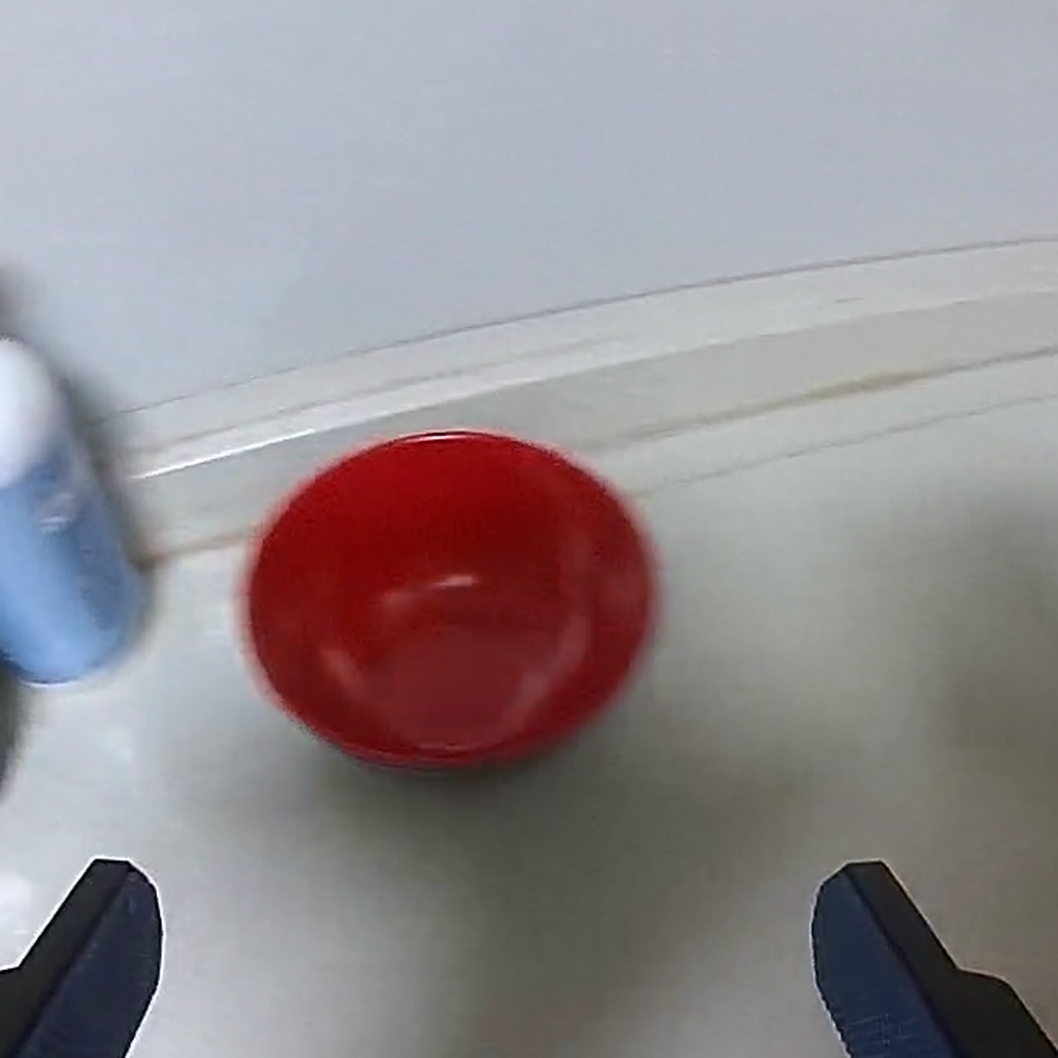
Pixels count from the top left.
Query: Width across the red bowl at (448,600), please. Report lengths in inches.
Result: 4.6 inches.
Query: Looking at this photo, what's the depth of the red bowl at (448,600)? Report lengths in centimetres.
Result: 32.8 centimetres.
